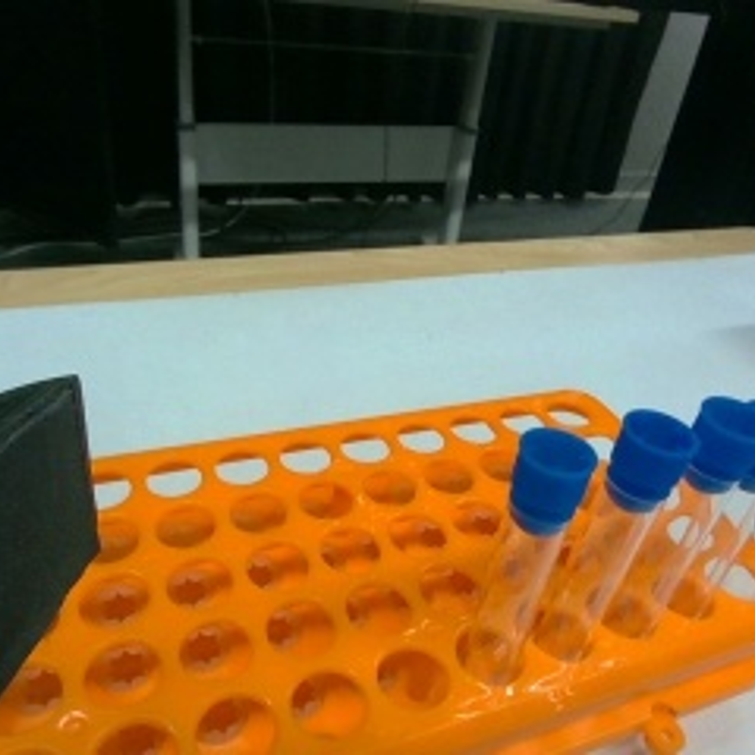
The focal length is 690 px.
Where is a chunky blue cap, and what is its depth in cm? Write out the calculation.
Position in the image: (734, 432)
Edges: (693, 482), (749, 407)
Size in the image = √((749 - 693)² + (482 - 407)²) = 94 px
Physical size ≈ 2.2 cm
Depth = focal length · physical size / size in the image = 690 · 2.2 / 94 = 16.1 cm
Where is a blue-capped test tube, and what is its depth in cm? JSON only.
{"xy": [558, 460], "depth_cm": 14.3}
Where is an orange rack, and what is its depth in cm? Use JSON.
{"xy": [272, 605], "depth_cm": 18.7}
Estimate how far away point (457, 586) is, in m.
0.204
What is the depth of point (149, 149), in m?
2.055
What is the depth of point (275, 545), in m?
0.206
